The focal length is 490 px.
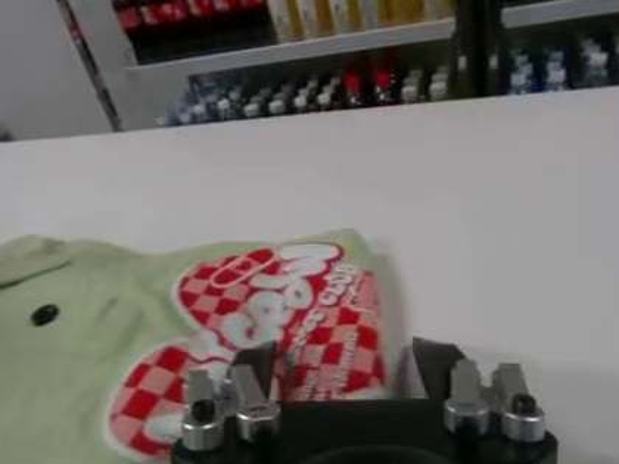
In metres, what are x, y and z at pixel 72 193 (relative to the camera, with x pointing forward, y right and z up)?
(0.498, -0.234, 0.038)

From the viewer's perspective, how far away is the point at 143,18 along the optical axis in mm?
1306

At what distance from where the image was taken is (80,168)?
550mm

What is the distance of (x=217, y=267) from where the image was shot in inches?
11.89

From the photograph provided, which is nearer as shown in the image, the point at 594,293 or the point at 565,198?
the point at 594,293

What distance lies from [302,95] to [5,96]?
1.777 metres

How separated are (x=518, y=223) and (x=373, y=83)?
1.040 m

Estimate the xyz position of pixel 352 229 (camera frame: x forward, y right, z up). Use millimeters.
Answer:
(333, 30, 2)

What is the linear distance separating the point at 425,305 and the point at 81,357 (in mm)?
191

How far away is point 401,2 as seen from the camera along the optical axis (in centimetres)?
111.1

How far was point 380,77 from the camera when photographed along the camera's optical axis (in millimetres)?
1224

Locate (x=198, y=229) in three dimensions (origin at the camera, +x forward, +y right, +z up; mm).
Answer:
(381, -85, 2)

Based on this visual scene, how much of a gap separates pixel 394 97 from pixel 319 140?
0.828 m

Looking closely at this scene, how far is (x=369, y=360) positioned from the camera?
0.714 feet

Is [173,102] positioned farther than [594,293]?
Yes

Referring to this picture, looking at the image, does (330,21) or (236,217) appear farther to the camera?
(330,21)

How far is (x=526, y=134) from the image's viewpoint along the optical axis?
0.388m

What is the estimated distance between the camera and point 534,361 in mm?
212

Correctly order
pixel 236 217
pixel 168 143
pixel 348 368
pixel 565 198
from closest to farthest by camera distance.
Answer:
pixel 348 368 → pixel 565 198 → pixel 236 217 → pixel 168 143

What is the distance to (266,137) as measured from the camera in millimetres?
504

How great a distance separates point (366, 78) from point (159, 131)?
2.687 feet

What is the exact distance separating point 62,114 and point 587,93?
242.5cm

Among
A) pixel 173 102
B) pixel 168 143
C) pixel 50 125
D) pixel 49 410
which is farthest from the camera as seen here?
pixel 50 125
